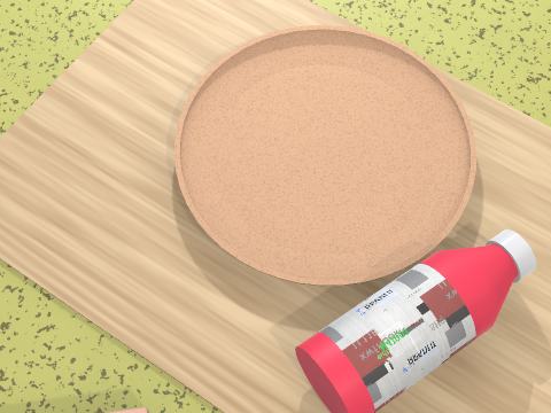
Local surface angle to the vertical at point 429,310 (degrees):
82°
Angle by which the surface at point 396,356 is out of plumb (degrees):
61°
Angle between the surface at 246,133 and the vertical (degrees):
90°
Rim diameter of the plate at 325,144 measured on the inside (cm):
19.4cm
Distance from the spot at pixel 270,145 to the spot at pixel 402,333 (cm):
17.5cm
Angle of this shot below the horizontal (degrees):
63°
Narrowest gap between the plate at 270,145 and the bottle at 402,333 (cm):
0.7cm
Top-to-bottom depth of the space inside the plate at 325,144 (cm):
1.2cm
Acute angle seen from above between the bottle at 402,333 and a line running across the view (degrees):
35°
